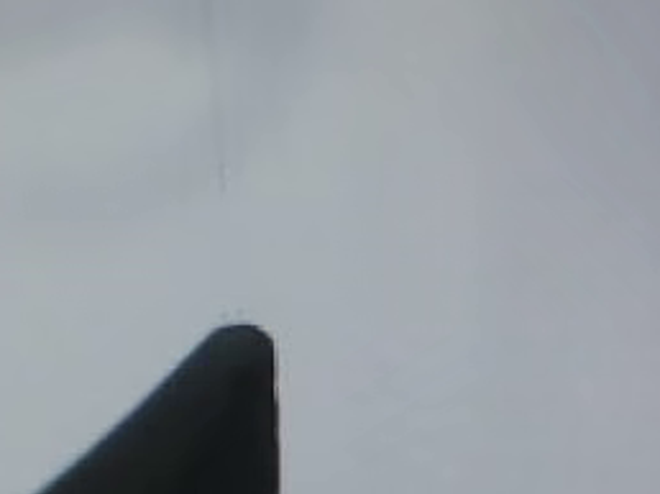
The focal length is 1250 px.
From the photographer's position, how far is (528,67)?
23.6 centimetres

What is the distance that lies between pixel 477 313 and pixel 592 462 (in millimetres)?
38

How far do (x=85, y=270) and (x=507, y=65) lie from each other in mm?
88

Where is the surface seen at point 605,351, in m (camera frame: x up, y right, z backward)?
(-0.021, 0.054, -0.249)

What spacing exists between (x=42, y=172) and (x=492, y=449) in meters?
0.101

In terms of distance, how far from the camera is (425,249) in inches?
9.64

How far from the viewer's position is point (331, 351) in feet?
0.820

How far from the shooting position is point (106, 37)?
9.31 inches

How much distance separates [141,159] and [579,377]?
3.72 inches

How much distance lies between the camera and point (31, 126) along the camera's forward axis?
0.241m

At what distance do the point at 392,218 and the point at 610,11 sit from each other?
0.190 ft

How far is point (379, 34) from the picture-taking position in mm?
235

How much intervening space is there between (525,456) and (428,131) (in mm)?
68

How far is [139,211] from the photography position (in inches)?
9.62

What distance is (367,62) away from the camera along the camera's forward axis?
0.236m

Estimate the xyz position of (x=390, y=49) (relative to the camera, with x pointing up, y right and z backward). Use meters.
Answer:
(0.037, 0.011, -0.236)

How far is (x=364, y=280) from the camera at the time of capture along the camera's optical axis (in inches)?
9.70

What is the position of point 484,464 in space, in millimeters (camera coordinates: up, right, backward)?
(-43, 31, -254)
